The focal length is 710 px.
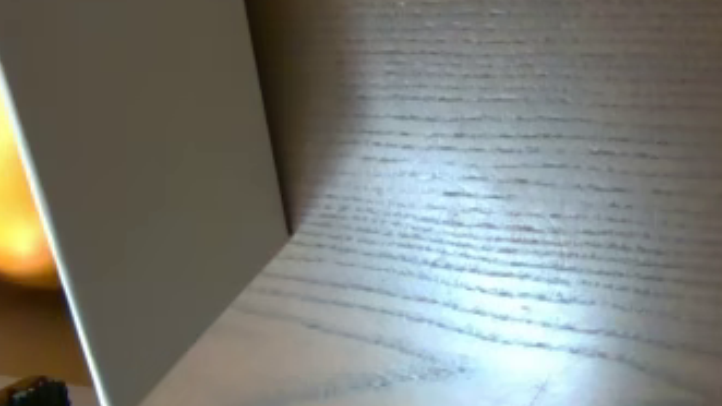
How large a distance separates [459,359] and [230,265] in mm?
98

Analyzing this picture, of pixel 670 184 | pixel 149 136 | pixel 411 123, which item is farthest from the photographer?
pixel 411 123

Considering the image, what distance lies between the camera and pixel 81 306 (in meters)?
0.16

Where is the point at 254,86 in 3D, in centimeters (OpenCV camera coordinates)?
(-3.4, -3.8, 23.0)

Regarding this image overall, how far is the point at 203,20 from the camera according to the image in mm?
204

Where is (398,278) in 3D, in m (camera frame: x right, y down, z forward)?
(0.014, 0.027, 0.258)

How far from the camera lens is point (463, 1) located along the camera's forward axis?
207 millimetres

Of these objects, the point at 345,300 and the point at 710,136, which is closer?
the point at 710,136

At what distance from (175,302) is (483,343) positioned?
0.12 m

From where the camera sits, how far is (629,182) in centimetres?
21.3

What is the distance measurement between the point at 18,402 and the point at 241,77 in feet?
0.48

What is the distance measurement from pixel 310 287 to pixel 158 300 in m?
0.10

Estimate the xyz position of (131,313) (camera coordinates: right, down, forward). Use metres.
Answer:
(-0.055, 0.026, 0.175)

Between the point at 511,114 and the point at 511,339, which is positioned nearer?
the point at 511,114

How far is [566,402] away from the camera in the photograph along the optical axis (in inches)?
10.08

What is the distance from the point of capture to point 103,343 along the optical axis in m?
0.17

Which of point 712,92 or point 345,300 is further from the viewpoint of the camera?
point 345,300

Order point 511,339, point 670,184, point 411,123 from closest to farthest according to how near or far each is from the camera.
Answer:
1. point 670,184
2. point 411,123
3. point 511,339

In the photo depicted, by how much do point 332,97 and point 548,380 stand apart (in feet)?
0.42

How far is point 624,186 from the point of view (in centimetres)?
21.4

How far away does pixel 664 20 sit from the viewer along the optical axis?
19.0cm

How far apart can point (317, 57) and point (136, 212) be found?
0.09 m

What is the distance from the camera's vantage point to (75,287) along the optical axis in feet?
0.52
